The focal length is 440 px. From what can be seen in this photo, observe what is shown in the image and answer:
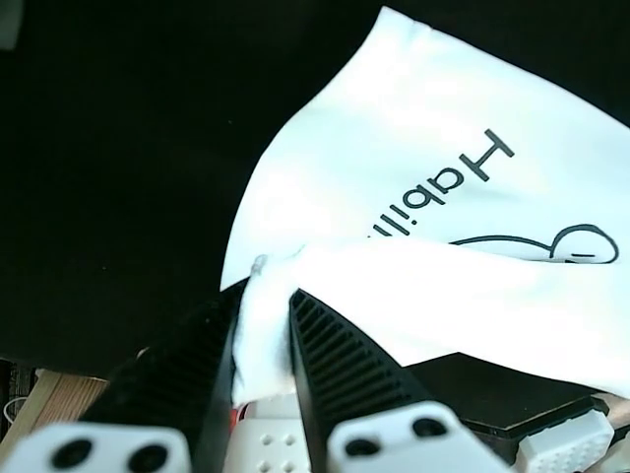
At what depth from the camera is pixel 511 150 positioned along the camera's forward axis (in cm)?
18.7

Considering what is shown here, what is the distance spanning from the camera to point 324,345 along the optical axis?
0.105 metres

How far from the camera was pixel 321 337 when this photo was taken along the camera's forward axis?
10.7 centimetres

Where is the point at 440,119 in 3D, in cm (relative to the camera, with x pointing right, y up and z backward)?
(5.2, 4.8, -18.5)

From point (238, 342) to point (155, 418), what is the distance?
0.039 meters

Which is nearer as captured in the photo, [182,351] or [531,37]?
[182,351]

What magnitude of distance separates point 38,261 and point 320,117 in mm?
160

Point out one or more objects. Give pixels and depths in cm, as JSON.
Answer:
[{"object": "white shirt", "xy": [443, 227], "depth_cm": 20.0}]

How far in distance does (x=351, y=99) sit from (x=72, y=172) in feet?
0.431

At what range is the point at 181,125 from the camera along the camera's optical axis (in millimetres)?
193

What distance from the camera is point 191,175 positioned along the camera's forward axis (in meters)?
0.202

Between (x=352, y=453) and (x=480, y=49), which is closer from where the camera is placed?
(x=352, y=453)

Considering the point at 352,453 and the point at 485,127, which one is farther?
the point at 485,127

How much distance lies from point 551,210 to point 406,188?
6.4 cm

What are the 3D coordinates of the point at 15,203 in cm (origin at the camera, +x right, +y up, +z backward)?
(-14.4, 1.6, -21.4)

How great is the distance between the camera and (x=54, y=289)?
0.760 ft

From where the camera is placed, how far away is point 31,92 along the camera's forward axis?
0.628ft

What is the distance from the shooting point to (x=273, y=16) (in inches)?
6.86
